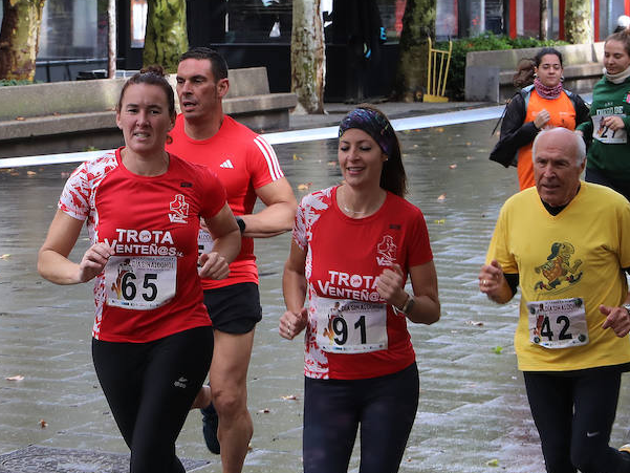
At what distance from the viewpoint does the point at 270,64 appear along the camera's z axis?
3393 centimetres

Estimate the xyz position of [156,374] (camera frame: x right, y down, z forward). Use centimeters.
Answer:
(-48, 42, 568)

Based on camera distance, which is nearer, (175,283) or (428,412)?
(175,283)

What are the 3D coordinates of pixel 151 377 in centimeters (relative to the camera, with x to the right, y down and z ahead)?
(-50, 43, 569)

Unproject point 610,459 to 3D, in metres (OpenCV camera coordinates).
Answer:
(0.99, 0.75, 6.24)

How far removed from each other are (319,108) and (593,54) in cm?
1083

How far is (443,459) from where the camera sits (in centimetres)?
804

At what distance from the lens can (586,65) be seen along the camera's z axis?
38.5m

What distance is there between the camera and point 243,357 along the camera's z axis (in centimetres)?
692

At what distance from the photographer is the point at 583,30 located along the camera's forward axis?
41855 mm

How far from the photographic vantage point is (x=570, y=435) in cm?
627

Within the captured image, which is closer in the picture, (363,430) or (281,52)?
(363,430)

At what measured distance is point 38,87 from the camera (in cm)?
2435

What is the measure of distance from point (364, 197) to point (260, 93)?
23.3 meters

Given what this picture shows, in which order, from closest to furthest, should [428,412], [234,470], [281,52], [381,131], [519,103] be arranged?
[381,131], [234,470], [428,412], [519,103], [281,52]

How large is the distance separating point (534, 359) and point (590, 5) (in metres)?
39.5

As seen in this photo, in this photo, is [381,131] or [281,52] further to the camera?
[281,52]

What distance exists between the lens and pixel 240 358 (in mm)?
6897

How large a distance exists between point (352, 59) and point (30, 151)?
1181cm

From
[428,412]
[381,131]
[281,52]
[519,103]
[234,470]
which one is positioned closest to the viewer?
[381,131]

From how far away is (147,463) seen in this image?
5.65 meters

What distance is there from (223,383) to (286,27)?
89.6 ft

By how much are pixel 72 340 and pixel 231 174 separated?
4434 mm
